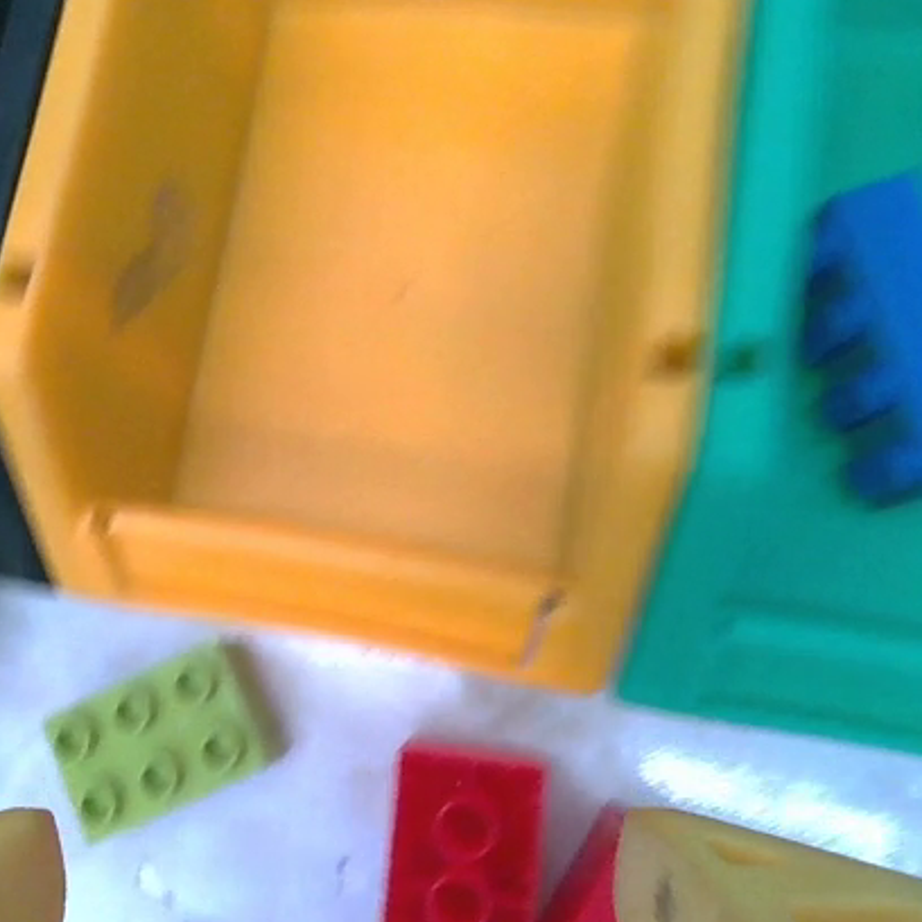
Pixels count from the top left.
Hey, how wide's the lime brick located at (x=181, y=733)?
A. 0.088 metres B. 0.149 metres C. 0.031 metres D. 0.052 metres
C
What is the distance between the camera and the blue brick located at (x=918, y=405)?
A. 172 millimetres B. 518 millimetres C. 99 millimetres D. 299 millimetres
A
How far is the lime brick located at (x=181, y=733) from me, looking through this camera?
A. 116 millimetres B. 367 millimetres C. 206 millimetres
C
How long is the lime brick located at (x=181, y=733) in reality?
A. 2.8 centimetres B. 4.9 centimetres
B
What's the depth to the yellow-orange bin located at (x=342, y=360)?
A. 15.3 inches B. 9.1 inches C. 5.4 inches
B
